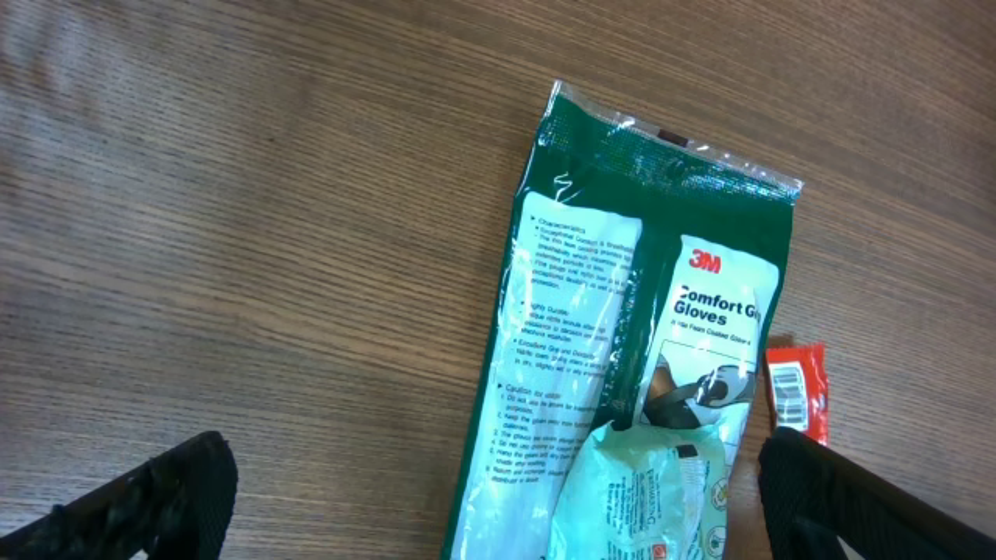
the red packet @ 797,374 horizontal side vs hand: Right.
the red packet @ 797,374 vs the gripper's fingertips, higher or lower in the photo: Higher.
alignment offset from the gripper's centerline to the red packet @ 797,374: Right by 147 mm, then down by 78 mm.
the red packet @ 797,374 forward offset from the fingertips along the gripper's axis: 133 mm.
